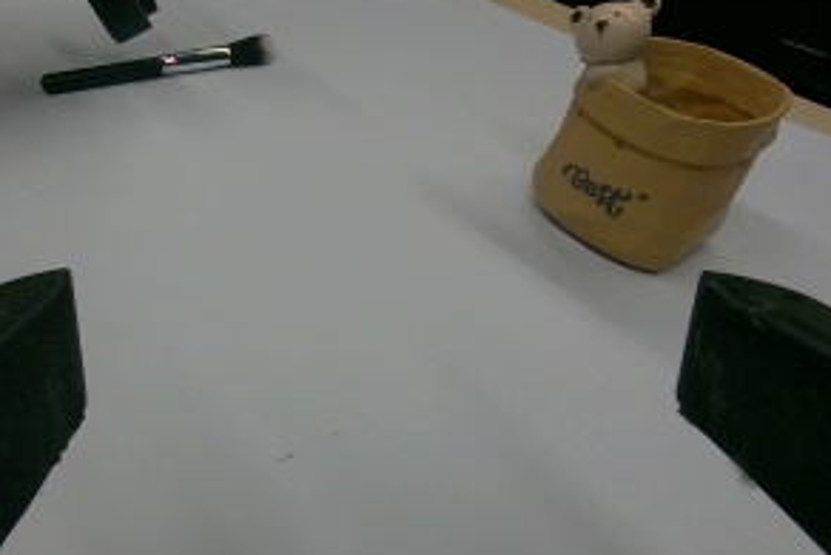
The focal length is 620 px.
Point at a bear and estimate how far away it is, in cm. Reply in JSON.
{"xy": [610, 27], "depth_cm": 23.6}
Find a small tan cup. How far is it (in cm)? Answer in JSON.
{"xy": [647, 160], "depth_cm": 24.3}
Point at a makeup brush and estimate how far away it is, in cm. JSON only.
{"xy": [249, 52], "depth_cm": 41.8}
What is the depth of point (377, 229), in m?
0.29
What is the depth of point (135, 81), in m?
0.40
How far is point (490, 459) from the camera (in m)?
0.20
